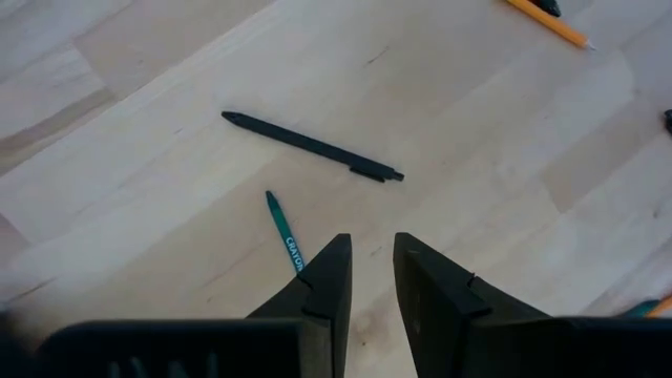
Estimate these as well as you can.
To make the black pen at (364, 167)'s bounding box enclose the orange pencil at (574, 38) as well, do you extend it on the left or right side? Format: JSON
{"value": "right"}
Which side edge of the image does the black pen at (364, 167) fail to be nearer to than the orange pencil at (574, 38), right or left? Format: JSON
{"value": "right"}
